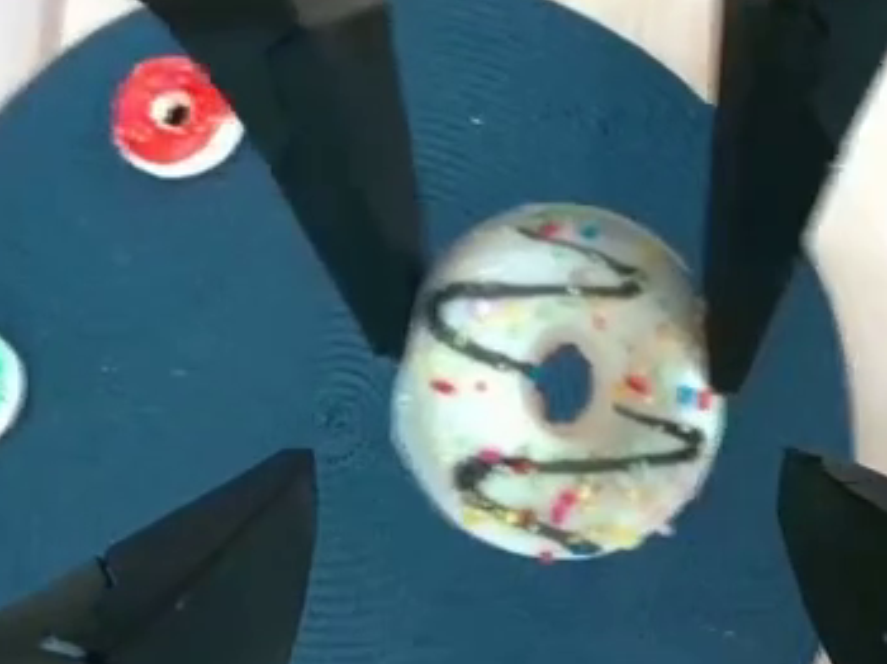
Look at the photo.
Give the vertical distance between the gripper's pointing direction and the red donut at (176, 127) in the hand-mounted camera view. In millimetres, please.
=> Up: 26 mm.
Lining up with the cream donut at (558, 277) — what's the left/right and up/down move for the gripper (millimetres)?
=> Left: 1 mm, up: 26 mm.
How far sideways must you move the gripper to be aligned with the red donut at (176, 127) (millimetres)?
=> Left: 132 mm.
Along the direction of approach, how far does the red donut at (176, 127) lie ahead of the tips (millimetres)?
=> 233 mm.
